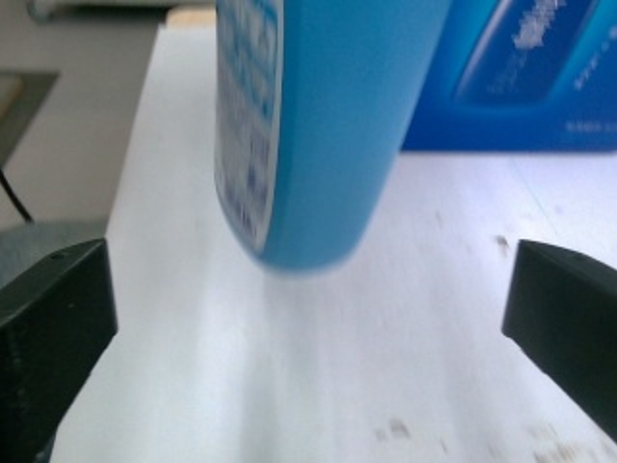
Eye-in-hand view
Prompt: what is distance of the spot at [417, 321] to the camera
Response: Approx. 243 millimetres.

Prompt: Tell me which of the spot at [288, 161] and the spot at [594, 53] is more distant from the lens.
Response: The spot at [594, 53].

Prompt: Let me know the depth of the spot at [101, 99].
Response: Approx. 1380 millimetres.

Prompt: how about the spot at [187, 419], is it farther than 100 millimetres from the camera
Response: Yes.

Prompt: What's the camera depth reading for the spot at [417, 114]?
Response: Approx. 305 millimetres.

